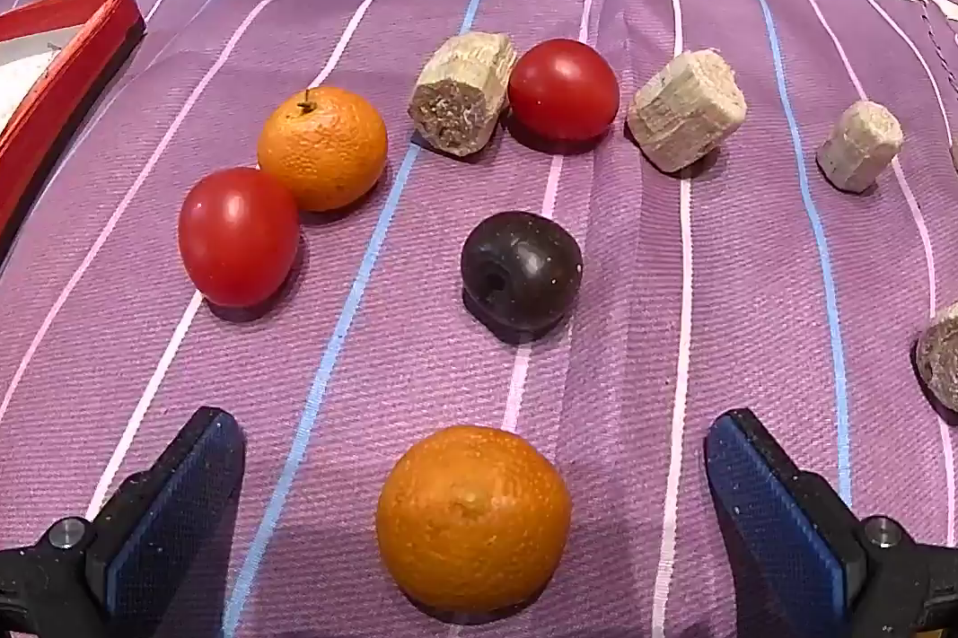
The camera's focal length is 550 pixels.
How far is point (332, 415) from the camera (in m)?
0.115
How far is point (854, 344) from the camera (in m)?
0.120
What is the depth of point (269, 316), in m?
0.130
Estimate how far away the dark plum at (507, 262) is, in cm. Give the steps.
Real span ≈ 2.8 cm
Opposite edges: (471, 231), (568, 315)
Span in the image = √((568 − 471)² + (315 − 231)²) = 128 px
Distance from the camera = focal length × real span / span in the image = 550 × 2.8 / 128 = 12.0 cm
